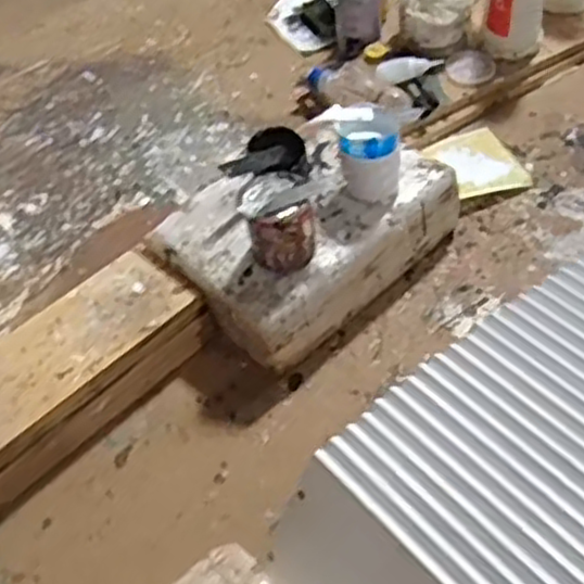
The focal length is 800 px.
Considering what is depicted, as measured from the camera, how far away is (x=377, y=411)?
643 millimetres

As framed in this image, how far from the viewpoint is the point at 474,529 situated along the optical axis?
56.9cm

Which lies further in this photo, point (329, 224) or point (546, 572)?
point (329, 224)

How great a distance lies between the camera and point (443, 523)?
57.5 cm

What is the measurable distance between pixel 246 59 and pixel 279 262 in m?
0.45

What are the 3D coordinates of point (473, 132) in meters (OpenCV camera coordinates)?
(0.222, -0.195, 0.949)

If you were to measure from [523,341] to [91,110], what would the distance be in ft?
2.13

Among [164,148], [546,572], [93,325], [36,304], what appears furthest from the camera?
[164,148]

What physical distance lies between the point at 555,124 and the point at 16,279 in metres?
0.66

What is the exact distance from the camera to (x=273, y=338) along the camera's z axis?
0.75 meters

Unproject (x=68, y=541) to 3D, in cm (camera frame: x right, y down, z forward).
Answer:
(-18.8, 21.1, 71.7)

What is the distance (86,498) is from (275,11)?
2.373ft

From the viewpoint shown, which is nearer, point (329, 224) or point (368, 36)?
point (329, 224)

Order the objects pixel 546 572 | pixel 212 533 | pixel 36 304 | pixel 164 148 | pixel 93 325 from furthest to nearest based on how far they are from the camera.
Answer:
pixel 164 148
pixel 36 304
pixel 93 325
pixel 212 533
pixel 546 572

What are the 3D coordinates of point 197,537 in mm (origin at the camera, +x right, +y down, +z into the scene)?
(-79, 208, 706)

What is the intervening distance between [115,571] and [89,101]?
604 millimetres

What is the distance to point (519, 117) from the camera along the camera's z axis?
97.8 cm

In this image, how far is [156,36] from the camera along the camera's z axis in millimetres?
1108

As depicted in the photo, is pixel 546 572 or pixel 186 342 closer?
pixel 546 572

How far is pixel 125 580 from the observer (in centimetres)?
69.3

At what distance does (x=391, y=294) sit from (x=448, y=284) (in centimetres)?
6.1

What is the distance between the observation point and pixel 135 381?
30.27 inches

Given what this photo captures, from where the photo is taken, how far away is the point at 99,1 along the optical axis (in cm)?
115.7
